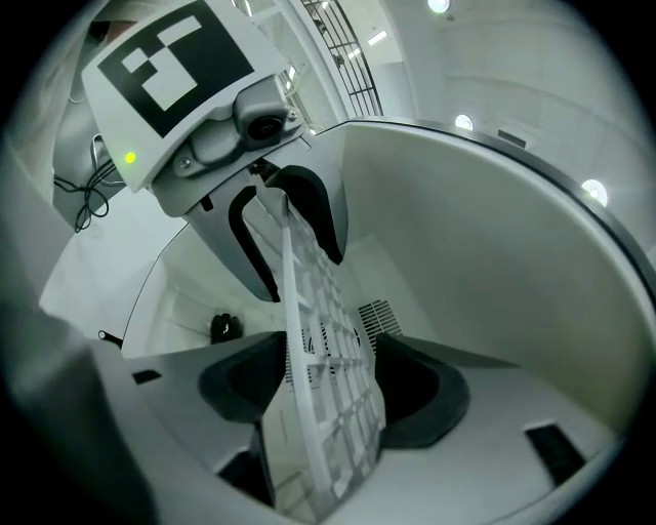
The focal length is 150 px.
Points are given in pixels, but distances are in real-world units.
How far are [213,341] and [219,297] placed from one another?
0.112 m

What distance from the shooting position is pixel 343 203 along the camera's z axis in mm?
123

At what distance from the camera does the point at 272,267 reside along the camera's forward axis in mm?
317

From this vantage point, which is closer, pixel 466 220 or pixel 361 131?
pixel 466 220

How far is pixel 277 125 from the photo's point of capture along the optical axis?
0.198 feet

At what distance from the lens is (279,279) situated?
0.325 m

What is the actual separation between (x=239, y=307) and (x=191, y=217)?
0.323 metres

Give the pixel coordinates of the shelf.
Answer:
(319,338)

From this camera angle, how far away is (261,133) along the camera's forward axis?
0.205 ft

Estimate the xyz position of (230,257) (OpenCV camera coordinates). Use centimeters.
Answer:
(-6.6, 0.0, 9.5)

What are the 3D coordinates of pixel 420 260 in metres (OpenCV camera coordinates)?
(0.101, 0.003, 0.153)

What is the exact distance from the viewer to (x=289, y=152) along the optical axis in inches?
3.50

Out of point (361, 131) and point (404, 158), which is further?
point (361, 131)

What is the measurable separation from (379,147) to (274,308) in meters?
0.315

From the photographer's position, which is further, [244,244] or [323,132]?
[323,132]

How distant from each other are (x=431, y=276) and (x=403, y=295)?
87 millimetres

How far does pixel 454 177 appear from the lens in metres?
0.063

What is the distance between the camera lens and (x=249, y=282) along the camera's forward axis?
0.356ft
